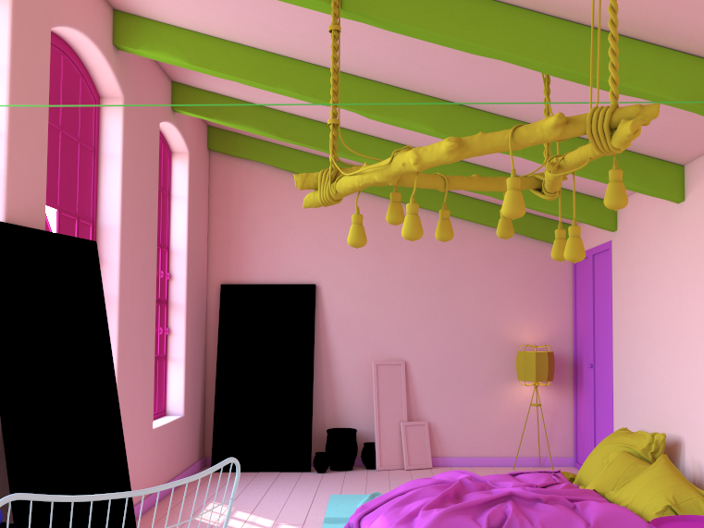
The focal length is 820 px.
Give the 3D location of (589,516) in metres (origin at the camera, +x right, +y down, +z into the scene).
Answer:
(1.64, 1.74, 5.52)

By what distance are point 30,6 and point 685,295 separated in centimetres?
501

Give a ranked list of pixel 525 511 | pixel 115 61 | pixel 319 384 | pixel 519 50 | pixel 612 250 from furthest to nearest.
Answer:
pixel 319 384
pixel 612 250
pixel 115 61
pixel 525 511
pixel 519 50

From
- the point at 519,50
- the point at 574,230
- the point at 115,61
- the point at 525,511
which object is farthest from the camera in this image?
the point at 115,61

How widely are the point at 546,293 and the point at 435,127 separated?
4184 millimetres

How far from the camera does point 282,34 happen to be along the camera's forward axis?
19.8ft

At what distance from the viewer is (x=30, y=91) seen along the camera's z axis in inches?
199

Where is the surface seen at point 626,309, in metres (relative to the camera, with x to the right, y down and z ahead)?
(2.65, 0.44, 7.78)

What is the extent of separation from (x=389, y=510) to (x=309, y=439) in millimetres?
3608

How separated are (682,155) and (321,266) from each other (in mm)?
4966

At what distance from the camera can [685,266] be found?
6273 millimetres

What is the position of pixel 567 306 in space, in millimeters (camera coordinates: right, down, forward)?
(2649, 522, 9945)

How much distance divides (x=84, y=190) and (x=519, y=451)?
5967 mm

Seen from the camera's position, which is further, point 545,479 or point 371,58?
point 545,479

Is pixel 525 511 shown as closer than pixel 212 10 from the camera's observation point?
Yes

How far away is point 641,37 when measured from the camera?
172 inches

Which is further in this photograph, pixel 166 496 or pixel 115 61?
pixel 166 496

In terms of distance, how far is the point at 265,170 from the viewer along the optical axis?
10.2 metres

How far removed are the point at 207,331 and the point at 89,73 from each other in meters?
4.15

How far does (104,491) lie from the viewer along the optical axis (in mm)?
5100

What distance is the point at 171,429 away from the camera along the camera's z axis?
27.5ft

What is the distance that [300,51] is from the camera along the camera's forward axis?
6.29m

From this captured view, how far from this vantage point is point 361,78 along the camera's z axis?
649cm
